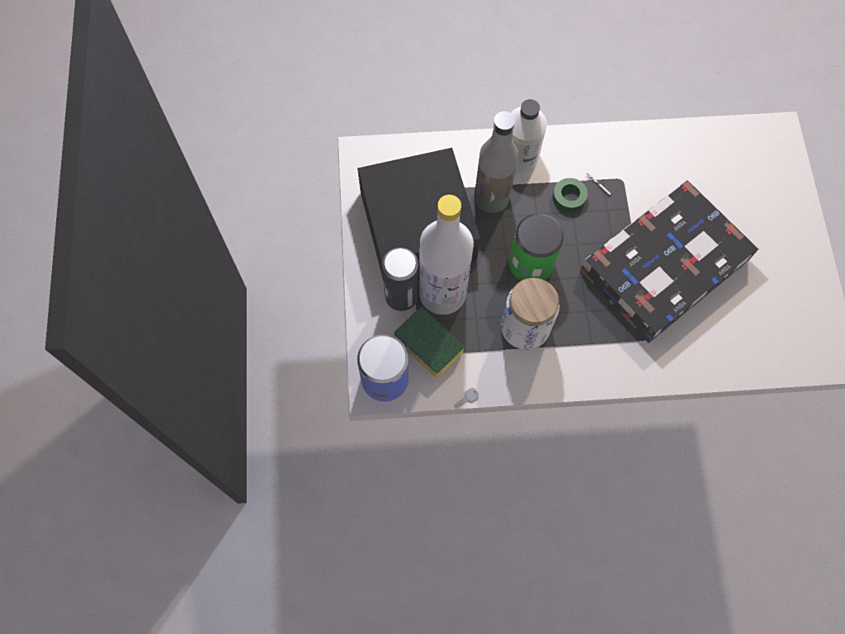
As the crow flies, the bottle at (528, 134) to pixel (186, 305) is 0.6m.
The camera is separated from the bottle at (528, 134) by 1.4m.
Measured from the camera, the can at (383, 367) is 1.3m away.
